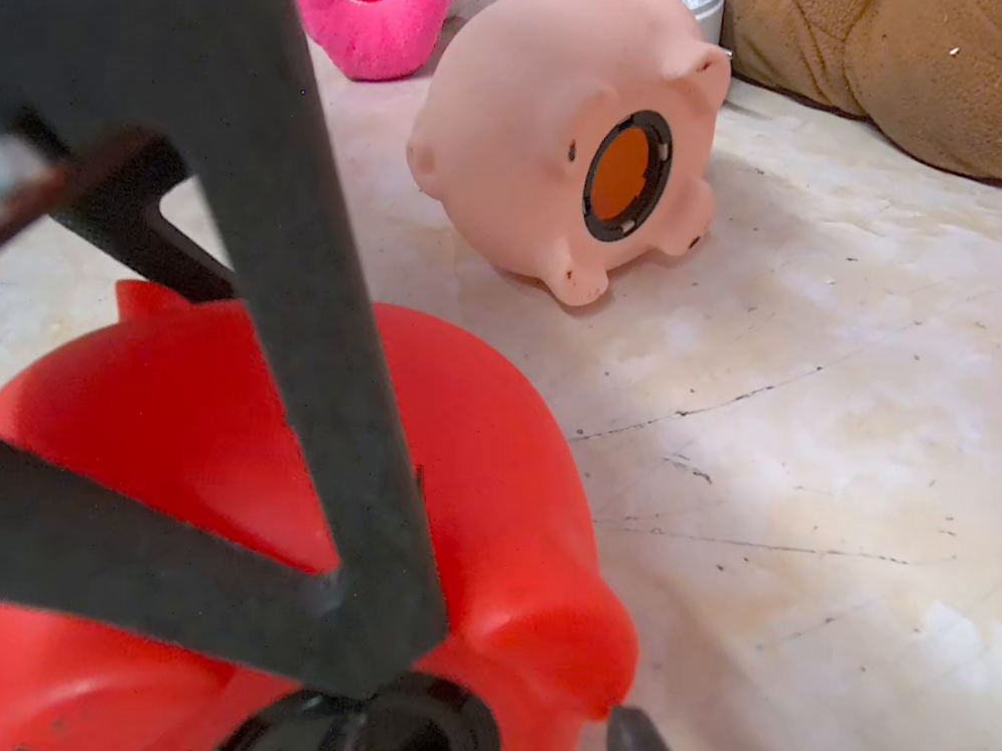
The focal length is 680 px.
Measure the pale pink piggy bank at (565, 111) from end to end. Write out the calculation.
Physical size ≈ 11.2 cm
Opposite edges: (480, 12), (686, 250)
Size in the image = sqrt((686 - 480)^2 + (250 - 12)^2) = 315 px
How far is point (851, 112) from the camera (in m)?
0.36
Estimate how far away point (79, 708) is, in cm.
7.4
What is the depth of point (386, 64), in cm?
44.8
